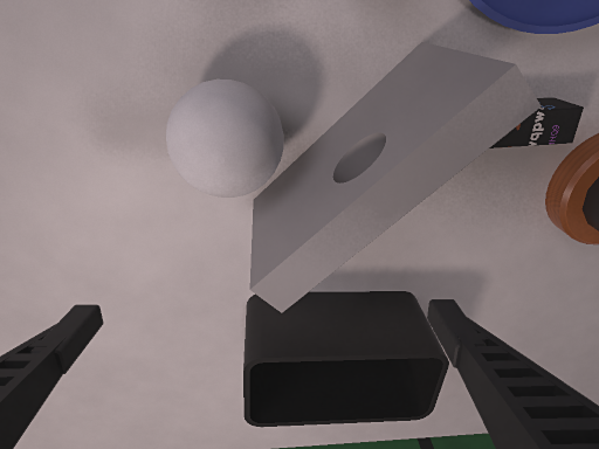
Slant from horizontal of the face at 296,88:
0 deg
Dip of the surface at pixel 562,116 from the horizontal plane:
1 deg
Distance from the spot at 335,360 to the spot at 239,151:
23.6 cm
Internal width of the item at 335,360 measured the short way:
6.6 cm
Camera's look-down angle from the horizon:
60 deg
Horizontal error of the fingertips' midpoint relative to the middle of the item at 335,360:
17.4 cm
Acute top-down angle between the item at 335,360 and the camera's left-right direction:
3 deg
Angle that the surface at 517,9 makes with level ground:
36 deg
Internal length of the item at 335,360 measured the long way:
14.0 cm
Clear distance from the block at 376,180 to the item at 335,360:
7.0 cm
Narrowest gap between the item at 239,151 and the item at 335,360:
10.8 cm
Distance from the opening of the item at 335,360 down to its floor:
6.5 cm
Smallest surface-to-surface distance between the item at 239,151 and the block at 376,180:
1.5 cm
